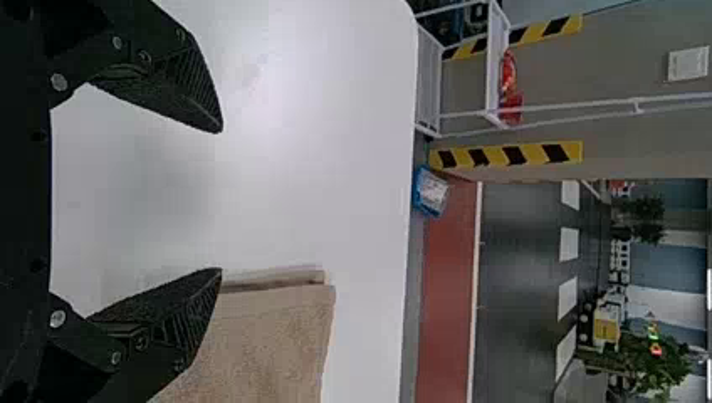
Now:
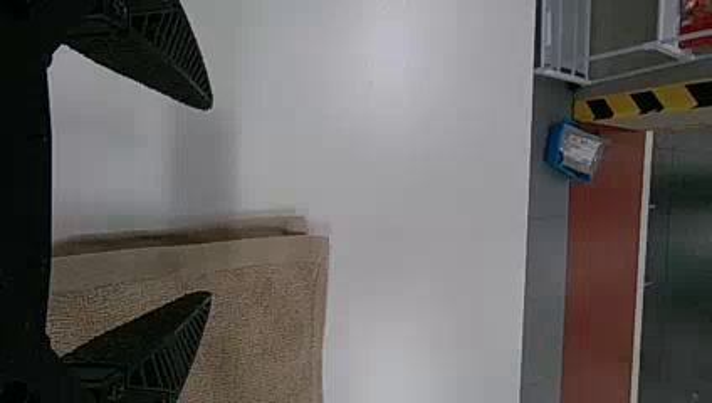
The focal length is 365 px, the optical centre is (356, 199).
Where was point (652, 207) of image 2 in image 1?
[482, 243]
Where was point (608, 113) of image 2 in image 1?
[453, 163]
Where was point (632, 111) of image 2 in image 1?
[469, 163]
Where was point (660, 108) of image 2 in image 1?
[487, 163]
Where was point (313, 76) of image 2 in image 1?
[258, 66]
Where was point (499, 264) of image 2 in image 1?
[389, 252]
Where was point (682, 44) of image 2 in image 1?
[500, 115]
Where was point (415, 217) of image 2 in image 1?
[330, 202]
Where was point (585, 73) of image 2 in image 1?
[436, 128]
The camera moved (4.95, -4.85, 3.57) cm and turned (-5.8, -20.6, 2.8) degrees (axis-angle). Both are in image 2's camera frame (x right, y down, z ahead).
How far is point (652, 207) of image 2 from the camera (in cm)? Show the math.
Same point in image 1: (482, 243)
Lens distortion: small
Corrected for the turn = (482, 243) rotated by (5.8, 20.6, -2.8) degrees = (658, 200)
Disparity in y = 200 − 207 = -7 px, too small to triangulate
Estimated depth ≈ 243.6 cm
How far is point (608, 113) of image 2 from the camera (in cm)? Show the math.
Same point in image 1: (453, 163)
Lens distortion: small
Corrected for the turn = (453, 163) rotated by (5.8, 20.6, -2.8) degrees = (616, 105)
Disparity in x = 616 − 608 = 8 px, too small to triangulate
Estimated depth ≈ 171.0 cm
